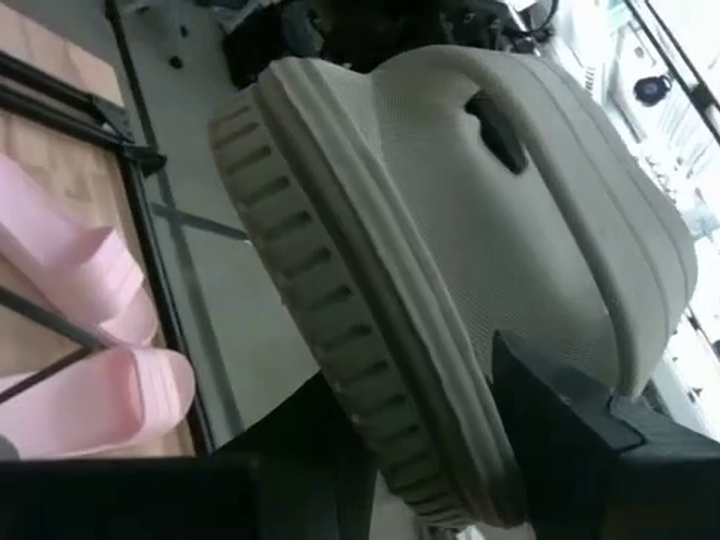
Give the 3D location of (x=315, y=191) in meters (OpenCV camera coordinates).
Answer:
(-0.007, -0.012, 0.078)

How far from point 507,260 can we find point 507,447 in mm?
47

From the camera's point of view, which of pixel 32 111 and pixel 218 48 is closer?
pixel 32 111

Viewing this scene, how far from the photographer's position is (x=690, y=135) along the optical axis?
3640mm

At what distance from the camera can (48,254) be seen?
53.9cm

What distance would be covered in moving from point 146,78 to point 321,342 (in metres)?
2.960

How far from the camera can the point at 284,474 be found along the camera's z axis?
0.125 ft

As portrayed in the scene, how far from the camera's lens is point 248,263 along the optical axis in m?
2.694

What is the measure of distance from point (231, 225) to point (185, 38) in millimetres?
1450

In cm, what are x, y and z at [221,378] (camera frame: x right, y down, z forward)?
(-56.9, 45.0, 209.1)

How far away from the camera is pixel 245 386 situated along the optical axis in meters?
2.205

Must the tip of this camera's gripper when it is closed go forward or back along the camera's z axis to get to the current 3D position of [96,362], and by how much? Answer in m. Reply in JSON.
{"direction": "forward", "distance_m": 0.412}

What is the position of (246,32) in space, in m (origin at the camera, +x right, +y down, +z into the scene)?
(-0.813, -1.726, 3.610)

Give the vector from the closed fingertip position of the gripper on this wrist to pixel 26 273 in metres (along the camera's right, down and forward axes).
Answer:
(-0.364, -0.014, 0.429)

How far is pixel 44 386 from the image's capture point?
0.476 m

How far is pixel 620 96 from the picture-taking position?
3969 mm

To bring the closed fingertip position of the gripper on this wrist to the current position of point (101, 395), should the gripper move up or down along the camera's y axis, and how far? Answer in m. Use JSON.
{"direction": "down", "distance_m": 0.107}

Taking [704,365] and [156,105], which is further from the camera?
[704,365]

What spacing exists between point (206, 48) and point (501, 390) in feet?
12.764

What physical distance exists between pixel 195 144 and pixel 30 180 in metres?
2.364

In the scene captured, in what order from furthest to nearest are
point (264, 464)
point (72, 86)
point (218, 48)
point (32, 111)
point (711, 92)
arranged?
point (218, 48)
point (711, 92)
point (72, 86)
point (32, 111)
point (264, 464)

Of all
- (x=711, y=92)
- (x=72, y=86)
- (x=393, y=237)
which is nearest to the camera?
(x=393, y=237)

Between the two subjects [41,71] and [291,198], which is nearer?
[291,198]

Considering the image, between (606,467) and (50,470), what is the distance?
5.9 centimetres

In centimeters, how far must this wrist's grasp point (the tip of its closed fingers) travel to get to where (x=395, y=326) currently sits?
3.8

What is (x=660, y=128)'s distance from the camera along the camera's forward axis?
12.546 feet

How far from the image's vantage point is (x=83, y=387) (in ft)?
1.681
